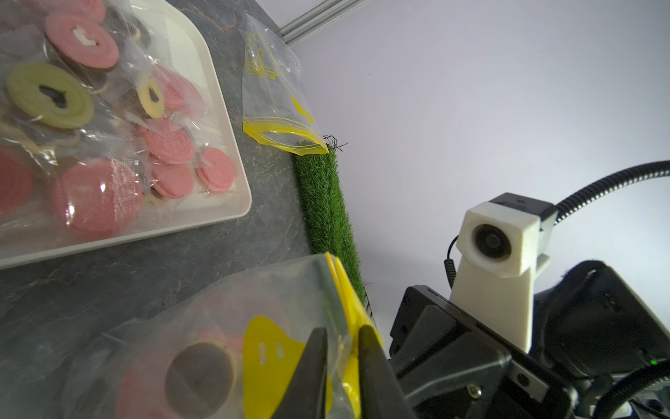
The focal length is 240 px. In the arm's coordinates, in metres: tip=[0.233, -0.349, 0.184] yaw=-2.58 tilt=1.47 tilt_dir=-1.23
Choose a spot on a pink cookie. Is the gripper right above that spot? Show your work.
Pink cookie: at (80, 38)
Spot straight below the gripper: (90, 390)
Gap right in the picture ≈ -0.137 m
Gap up in the picture ≈ 0.129 m
Picture right, in the arm's axes = (cos(yaw), sin(yaw)) = (cos(-2.58), sin(-2.58)) = (-0.846, -0.533)
Picture up, in the arm's axes = (-sin(yaw), cos(yaw)) = (0.533, -0.846)
Move = gap right * picture right + gap up * picture up = -0.137 * (-0.846, -0.533) + 0.129 * (0.533, -0.846) = (0.185, -0.036) m
New position = tip + move = (0.233, -0.349) + (0.185, -0.036) = (0.418, -0.385) m
Distance to move = sqrt(0.185^2 + (-0.036)^2) = 0.188 m
Lined up (within 0.02 m)? 0.188 >= 0.02, so no
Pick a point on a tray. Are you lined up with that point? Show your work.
Tray: at (199, 211)
Spot straight below the gripper: (90, 390)
Gap right in the picture ≈ -0.007 m, ignoring height (the point only appears right of the landing spot because of the viewpoint)
Gap up in the picture ≈ 0.135 m
Picture right, in the arm's axes = (cos(yaw), sin(yaw)) = (cos(-2.58), sin(-2.58)) = (-0.846, -0.533)
Picture up, in the arm's axes = (-sin(yaw), cos(yaw)) = (0.533, -0.846)
Move = gap right * picture right + gap up * picture up = -0.007 * (-0.846, -0.533) + 0.135 * (0.533, -0.846) = (0.078, -0.110) m
New position = tip + move = (0.233, -0.349) + (0.078, -0.110) = (0.311, -0.459) m
Distance to move = sqrt(0.078^2 + (-0.110)^2) = 0.135 m
Lined up (within 0.02 m)? 0.135 >= 0.02, so no
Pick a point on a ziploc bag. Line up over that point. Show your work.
Ziploc bag: at (277, 119)
Spot straight below the gripper: (90, 390)
Gap right in the picture ≈ 0.001 m
Gap up in the picture ≈ 0.323 m
Picture right, in the arm's axes = (cos(yaw), sin(yaw)) = (cos(-2.58), sin(-2.58)) = (-0.846, -0.533)
Picture up, in the arm's axes = (-sin(yaw), cos(yaw)) = (0.533, -0.846)
Move = gap right * picture right + gap up * picture up = 0.001 * (-0.846, -0.533) + 0.323 * (0.533, -0.846) = (0.171, -0.274) m
New position = tip + move = (0.233, -0.349) + (0.171, -0.274) = (0.404, -0.623) m
Distance to move = sqrt(0.171^2 + (-0.274)^2) = 0.323 m
Lined up before the move (within 0.02 m)? 0.323 >= 0.02, so no
